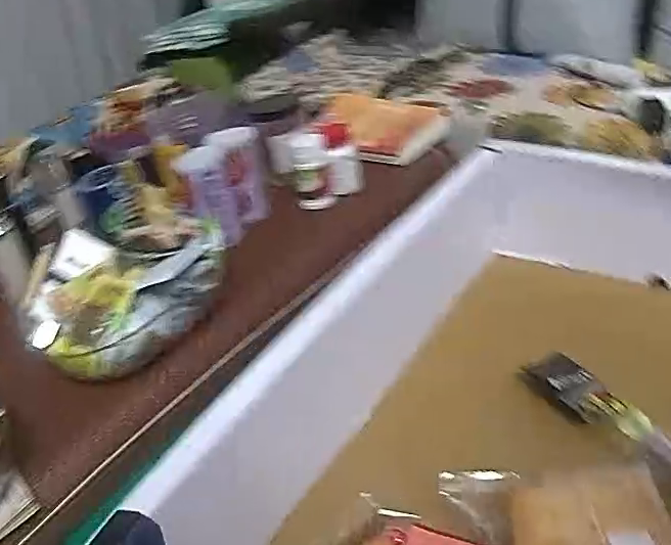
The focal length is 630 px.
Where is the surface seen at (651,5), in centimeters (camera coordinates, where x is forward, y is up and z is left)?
(128.5, 66.6, -73.0)

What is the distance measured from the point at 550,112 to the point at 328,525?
94.5cm

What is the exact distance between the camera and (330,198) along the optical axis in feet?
2.910

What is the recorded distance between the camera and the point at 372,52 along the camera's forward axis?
1534 mm

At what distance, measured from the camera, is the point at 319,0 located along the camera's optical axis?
62.75 inches

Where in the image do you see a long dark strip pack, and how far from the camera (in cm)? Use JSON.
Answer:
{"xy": [633, 424], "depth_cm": 34.9}

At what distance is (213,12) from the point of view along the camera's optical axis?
5.473ft

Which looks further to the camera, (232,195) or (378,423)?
(232,195)

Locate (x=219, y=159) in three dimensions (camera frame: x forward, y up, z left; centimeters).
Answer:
(77.7, 14.3, 14.7)

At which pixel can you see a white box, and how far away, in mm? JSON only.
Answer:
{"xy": [633, 205], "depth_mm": 459}

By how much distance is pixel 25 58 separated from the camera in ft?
8.377

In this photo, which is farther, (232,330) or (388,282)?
(232,330)

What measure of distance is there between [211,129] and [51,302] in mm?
338

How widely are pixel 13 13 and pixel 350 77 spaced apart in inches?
78.94

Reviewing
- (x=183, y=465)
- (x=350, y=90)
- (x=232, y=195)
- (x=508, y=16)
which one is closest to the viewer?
(x=183, y=465)

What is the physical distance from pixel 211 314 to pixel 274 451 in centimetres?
38.4

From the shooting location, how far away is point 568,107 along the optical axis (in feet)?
3.606

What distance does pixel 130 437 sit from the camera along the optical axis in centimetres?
56.9

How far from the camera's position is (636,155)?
90.9cm

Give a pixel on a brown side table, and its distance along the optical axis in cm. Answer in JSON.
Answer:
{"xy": [255, 286], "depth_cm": 73.1}
